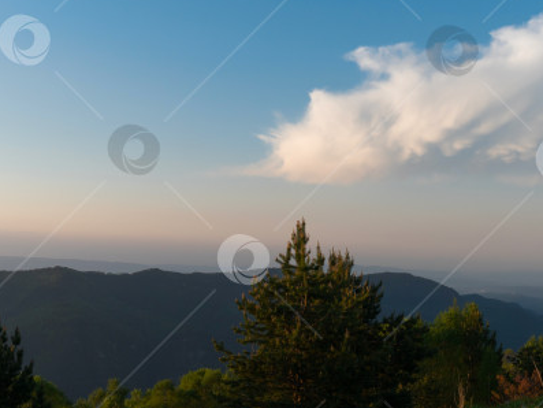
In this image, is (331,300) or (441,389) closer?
(331,300)

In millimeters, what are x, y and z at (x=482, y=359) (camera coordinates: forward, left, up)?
(65994, -28259, -20766)

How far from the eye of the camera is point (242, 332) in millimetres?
28394

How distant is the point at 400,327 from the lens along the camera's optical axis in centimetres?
3426

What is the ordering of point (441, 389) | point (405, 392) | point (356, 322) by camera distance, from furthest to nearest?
point (441, 389), point (405, 392), point (356, 322)

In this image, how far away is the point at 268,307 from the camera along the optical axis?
27826mm

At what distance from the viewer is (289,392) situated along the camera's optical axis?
88.0 ft

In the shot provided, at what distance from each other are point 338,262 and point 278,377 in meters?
10.5

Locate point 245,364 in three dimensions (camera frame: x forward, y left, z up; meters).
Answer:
(28.15, 1.20, -8.70)

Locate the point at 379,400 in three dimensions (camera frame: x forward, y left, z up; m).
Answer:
(28.01, -6.10, -10.82)

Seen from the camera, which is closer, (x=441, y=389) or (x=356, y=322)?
(x=356, y=322)

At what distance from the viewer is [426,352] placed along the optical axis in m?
35.7

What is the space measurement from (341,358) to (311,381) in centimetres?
222

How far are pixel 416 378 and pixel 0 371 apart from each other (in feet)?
84.6

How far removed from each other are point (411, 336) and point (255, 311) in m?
12.9

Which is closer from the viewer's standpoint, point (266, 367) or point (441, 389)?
point (266, 367)

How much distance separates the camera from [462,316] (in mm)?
68101

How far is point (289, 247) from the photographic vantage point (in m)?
28.9

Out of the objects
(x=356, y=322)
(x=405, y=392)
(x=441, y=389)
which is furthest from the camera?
(x=441, y=389)

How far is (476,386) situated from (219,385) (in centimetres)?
4707

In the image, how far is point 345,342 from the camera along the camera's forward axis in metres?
25.3

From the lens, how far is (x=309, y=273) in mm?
28050

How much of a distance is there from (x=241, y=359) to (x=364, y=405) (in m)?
6.95
